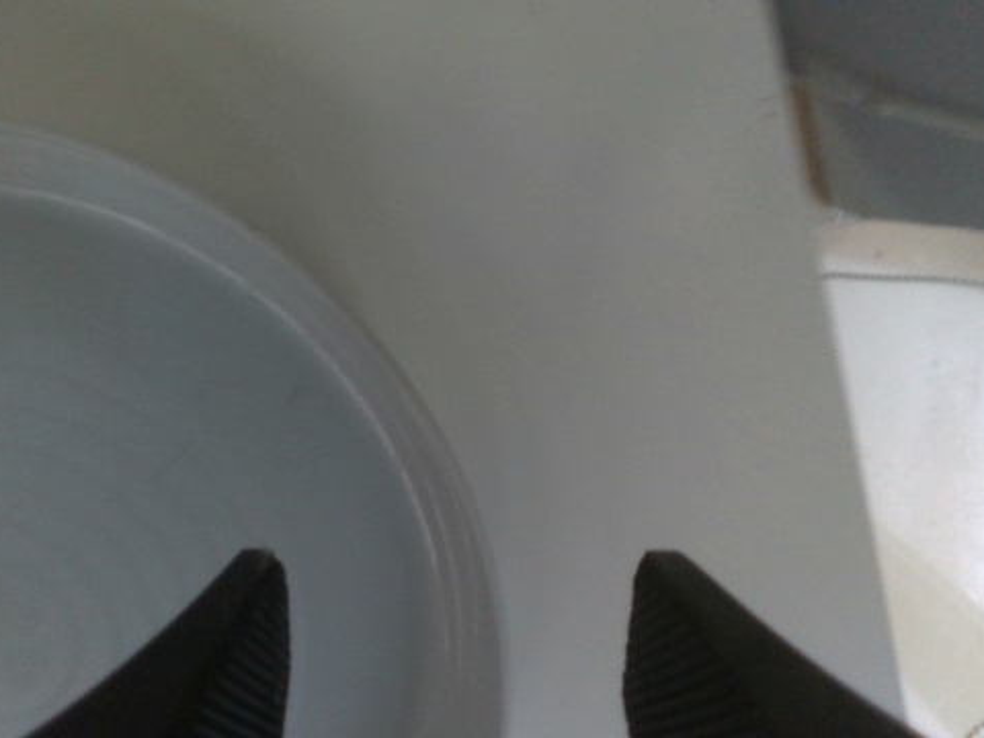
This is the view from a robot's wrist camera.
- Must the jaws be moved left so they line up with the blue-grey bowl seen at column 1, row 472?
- yes
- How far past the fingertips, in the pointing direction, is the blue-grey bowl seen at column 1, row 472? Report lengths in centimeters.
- 5.0 cm
